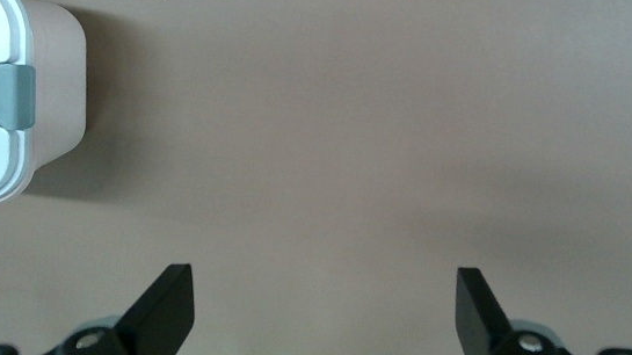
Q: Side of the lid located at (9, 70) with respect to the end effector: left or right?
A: left
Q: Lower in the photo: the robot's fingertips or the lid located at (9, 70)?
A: the robot's fingertips
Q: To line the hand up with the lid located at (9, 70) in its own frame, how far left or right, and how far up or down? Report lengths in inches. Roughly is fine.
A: 13 in left, then 3 in up
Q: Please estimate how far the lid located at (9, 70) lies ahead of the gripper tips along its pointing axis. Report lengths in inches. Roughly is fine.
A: ~11 in
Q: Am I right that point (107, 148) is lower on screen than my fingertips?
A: no
